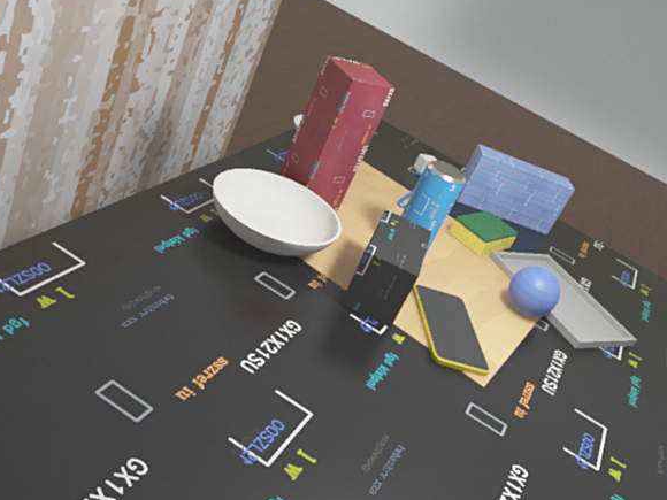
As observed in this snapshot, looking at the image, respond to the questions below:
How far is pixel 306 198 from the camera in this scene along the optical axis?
1.008m

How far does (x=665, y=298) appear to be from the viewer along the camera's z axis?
1302 mm

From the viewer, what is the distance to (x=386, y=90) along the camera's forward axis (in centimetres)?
97.7

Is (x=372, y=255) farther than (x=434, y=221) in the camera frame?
No

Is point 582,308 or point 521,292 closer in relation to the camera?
point 521,292

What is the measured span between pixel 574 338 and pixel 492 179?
0.338m

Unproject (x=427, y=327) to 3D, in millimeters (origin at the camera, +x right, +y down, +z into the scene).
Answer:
(107, 88, 912)

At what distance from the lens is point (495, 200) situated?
1.294 m

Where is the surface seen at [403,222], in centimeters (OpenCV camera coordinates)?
(8.4, -3.3, 95.7)

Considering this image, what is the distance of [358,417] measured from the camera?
0.743 m

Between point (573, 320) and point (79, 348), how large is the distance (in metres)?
0.683

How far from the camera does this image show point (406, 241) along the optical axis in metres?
0.916

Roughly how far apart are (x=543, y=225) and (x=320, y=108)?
50.9cm

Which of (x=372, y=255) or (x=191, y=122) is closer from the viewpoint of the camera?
(x=372, y=255)

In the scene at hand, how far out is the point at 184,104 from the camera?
54.76 inches

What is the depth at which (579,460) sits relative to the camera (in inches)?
32.53

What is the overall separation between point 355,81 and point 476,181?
39.9 centimetres

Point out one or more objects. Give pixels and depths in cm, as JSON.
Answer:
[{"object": "sponge", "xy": [482, 232], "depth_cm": 114.8}, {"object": "box", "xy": [514, 190], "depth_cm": 128.6}]
